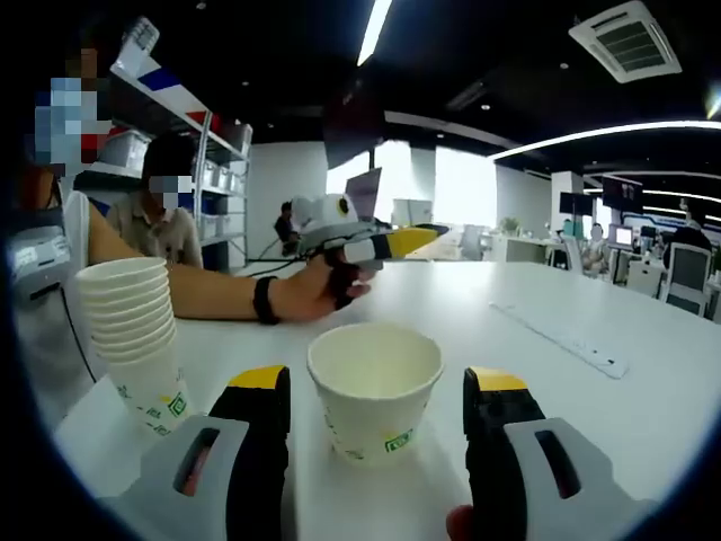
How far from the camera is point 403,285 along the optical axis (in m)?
0.566

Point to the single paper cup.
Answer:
[374,389]

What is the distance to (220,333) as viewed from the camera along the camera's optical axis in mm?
273

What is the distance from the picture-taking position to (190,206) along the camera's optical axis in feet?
5.981

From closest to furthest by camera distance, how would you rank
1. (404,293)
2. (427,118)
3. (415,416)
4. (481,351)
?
(415,416) → (481,351) → (404,293) → (427,118)

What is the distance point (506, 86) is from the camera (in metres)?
2.297

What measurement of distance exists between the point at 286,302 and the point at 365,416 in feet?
0.828

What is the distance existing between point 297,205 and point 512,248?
4035mm

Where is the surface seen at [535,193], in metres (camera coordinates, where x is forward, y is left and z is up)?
(5.343, -4.471, 1.893)

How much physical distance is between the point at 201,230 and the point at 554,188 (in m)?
7.545

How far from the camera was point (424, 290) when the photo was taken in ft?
1.734

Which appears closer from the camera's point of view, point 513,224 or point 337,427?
point 337,427

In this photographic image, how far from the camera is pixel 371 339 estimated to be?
0.140 meters

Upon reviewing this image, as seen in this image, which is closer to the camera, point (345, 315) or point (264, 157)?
point (345, 315)

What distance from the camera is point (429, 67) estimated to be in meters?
2.278

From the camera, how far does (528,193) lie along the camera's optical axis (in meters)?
5.324

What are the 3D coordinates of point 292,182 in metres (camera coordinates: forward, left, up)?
(4.500, 1.674, 1.626)

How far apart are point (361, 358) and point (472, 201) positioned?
5701mm
